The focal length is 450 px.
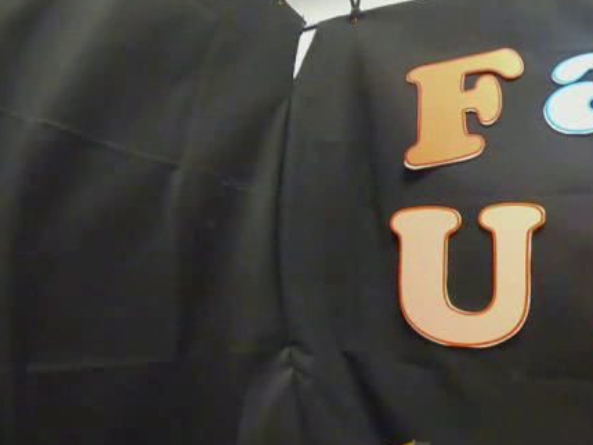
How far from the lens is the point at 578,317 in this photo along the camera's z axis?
2.050ft

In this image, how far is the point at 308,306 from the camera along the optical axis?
3.229ft

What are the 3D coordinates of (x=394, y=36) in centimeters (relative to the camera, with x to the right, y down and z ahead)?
(21.8, -57.9, 111.4)

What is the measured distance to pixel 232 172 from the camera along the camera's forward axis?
947mm

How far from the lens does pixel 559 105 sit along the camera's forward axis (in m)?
0.75

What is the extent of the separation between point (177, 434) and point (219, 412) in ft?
0.36

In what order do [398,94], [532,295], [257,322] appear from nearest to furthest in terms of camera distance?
1. [532,295]
2. [257,322]
3. [398,94]

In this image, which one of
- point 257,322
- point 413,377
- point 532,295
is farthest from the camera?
point 257,322

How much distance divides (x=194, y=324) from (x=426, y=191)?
21.92 inches

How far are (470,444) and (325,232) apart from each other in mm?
607

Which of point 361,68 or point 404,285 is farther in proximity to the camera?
point 361,68

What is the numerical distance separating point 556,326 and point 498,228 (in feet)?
0.79

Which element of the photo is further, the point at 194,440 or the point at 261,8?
the point at 261,8

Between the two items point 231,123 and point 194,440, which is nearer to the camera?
point 194,440

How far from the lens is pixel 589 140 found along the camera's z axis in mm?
689

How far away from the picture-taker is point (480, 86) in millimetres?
886

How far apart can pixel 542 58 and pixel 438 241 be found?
1.706ft

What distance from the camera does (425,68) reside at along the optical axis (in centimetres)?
100.5

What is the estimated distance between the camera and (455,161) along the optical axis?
34.35 inches

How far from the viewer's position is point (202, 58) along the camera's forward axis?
0.88 meters

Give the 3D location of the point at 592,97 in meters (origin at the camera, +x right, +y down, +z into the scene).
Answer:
(0.561, -0.305, 0.707)

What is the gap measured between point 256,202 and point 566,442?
2.742 feet

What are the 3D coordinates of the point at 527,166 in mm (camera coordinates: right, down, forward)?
(437, -130, 761)
